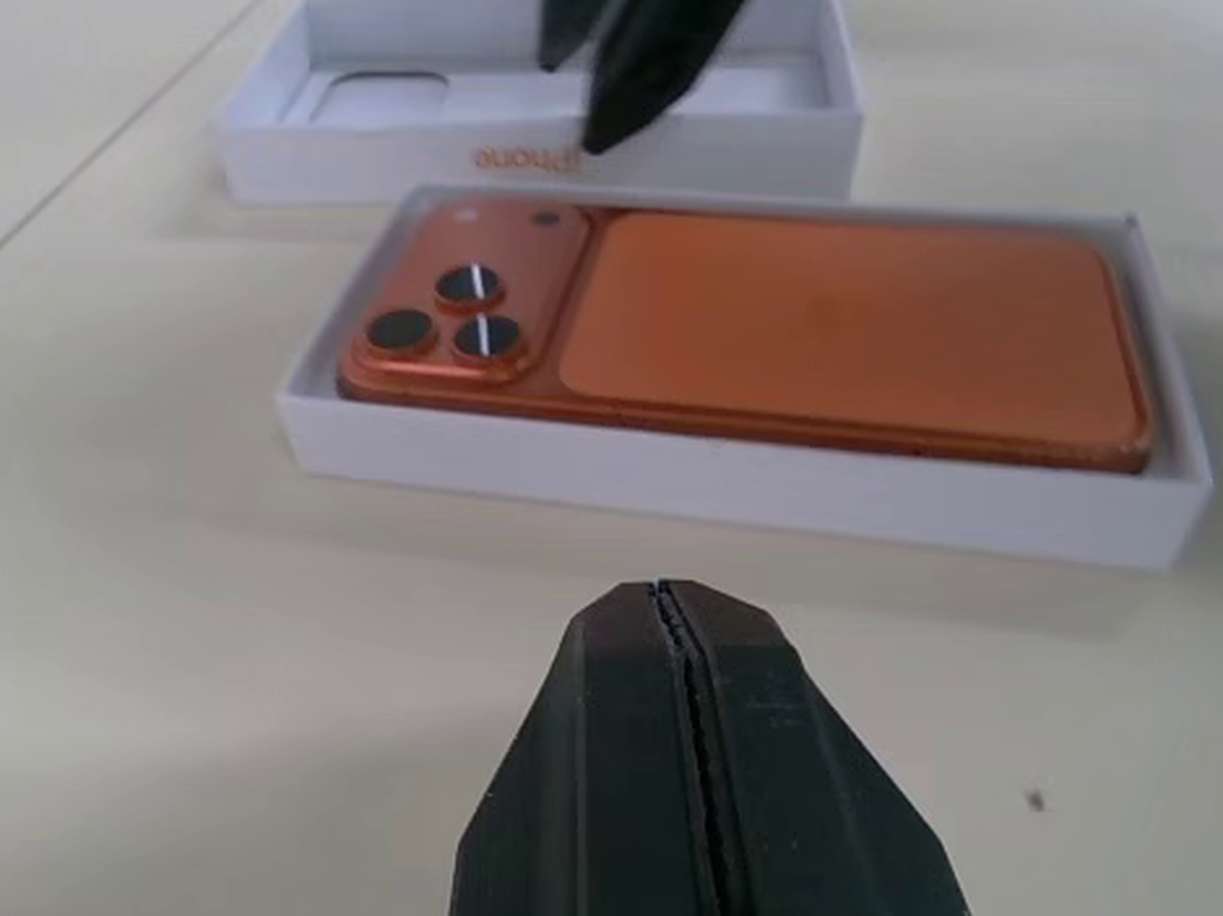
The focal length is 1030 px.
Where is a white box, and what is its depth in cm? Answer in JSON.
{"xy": [378, 97], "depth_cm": 32.8}
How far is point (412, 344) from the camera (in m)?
0.197
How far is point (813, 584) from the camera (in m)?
0.180
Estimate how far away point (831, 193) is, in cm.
26.3
